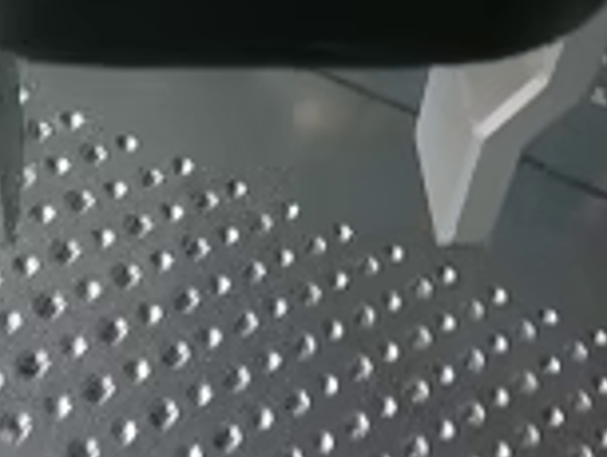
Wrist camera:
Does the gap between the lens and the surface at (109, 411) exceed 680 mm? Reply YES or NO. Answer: NO
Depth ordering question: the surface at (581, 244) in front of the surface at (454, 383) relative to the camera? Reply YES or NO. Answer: NO
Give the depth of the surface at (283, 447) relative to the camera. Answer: 355 mm
